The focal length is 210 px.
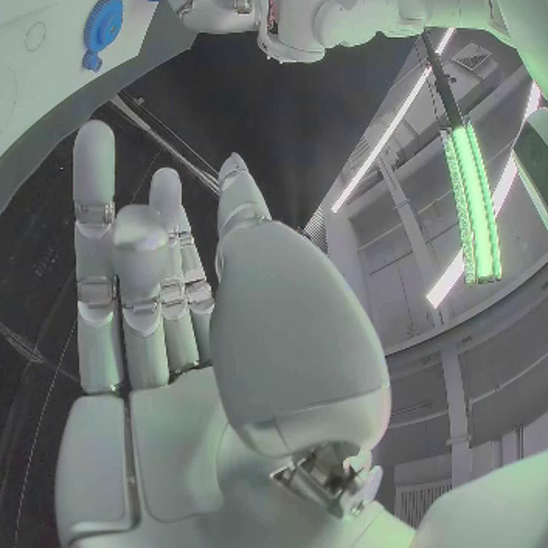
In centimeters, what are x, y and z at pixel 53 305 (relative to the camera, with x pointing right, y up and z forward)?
(-68.8, -11.0, 42.5)

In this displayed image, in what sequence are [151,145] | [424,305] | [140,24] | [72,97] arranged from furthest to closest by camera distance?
[424,305]
[151,145]
[140,24]
[72,97]

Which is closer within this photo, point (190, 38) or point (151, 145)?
point (190, 38)

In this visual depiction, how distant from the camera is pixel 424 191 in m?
2.46

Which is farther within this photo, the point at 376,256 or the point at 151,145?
the point at 376,256

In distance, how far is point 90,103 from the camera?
0.629 feet

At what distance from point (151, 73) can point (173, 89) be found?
13.0 centimetres

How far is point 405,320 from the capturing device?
7.504 feet

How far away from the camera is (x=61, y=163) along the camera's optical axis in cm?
41.9

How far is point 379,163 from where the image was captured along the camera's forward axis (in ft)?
8.37

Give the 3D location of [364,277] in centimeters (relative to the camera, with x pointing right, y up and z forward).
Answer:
(122.2, -5.5, 274.6)

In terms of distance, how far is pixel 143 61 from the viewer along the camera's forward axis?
0.28 meters

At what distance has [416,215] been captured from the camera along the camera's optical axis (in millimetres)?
2436

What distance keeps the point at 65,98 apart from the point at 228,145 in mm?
994

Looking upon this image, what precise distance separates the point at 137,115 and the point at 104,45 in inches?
33.32

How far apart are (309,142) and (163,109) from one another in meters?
0.86

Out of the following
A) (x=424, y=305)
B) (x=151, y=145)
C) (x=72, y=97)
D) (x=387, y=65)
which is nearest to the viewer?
(x=72, y=97)

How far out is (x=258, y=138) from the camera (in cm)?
107.9

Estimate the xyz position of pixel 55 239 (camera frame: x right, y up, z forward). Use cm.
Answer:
(-72.2, 6.6, 44.3)

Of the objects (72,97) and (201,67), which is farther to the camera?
(201,67)

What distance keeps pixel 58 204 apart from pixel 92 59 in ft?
2.04

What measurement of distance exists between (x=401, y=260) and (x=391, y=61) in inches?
78.95

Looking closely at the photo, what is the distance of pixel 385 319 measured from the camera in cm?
242.1
